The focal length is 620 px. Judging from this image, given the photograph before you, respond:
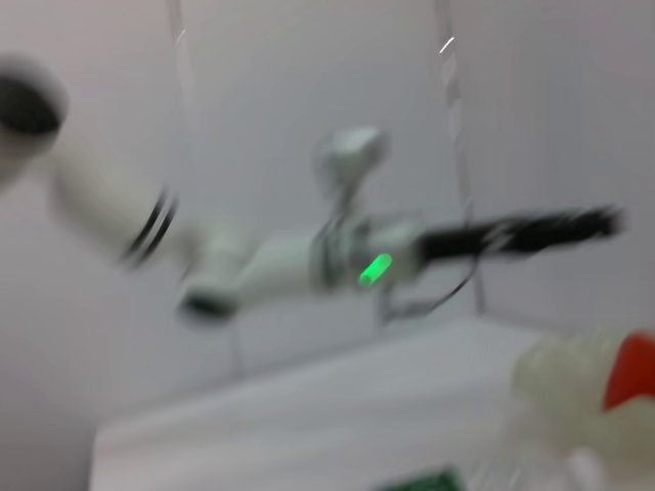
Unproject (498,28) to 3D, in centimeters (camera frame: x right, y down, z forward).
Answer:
(22.2, -29.6, 84.4)

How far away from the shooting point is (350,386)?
2.499ft

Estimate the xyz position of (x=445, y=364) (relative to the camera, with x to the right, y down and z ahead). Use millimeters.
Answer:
(140, 148, 782)

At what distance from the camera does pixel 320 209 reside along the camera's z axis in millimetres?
920

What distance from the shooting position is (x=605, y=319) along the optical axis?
754 mm

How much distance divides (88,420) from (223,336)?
20.4 cm

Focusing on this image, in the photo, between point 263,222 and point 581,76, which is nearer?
point 581,76

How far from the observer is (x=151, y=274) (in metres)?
0.848

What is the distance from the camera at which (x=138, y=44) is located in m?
0.818

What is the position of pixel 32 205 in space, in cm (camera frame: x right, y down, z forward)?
(-38.3, -5.3, 79.2)

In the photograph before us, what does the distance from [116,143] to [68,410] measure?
35.3 cm

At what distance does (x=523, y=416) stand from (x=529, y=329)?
29.6 cm

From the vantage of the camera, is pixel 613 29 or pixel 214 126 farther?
pixel 214 126

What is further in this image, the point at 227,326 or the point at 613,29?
the point at 227,326

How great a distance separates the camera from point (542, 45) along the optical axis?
768 millimetres

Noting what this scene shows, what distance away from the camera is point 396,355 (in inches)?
33.63

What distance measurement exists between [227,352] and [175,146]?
0.979 feet

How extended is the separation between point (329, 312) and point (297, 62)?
0.369 metres

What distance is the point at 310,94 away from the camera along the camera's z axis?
35.40 inches

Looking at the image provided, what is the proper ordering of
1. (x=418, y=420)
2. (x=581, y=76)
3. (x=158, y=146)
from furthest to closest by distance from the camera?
(x=158, y=146)
(x=581, y=76)
(x=418, y=420)

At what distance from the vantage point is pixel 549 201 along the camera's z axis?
2.660 feet

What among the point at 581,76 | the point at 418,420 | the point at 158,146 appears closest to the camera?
the point at 418,420

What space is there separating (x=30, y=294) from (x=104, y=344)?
112 mm
